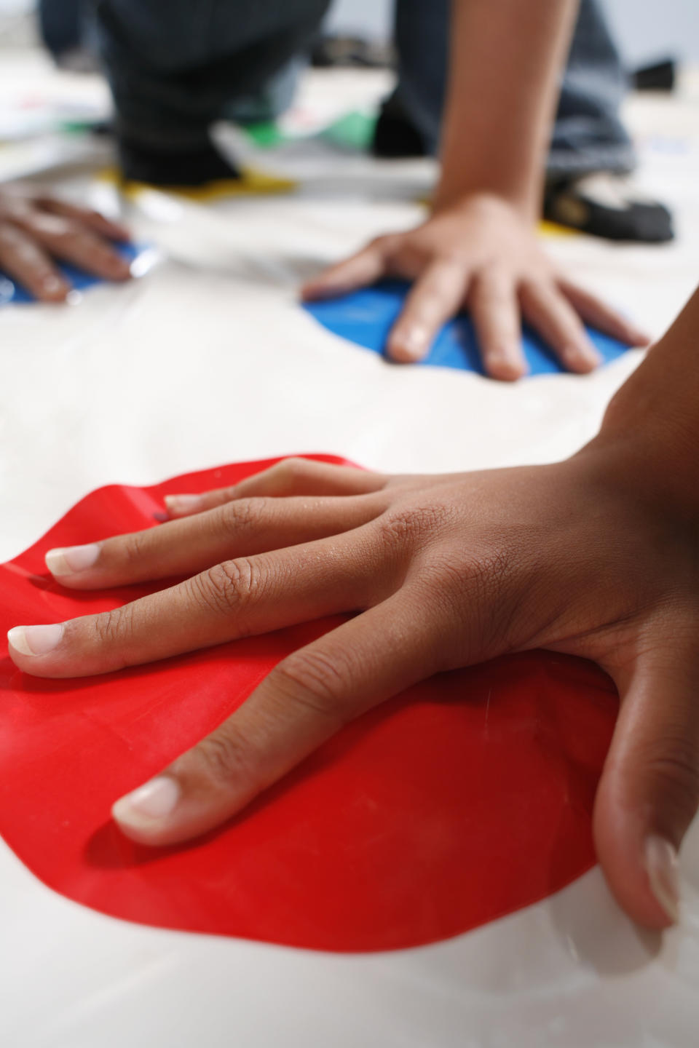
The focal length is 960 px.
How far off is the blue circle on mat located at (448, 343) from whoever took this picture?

0.522 meters.

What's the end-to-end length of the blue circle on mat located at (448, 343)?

0.175 meters.

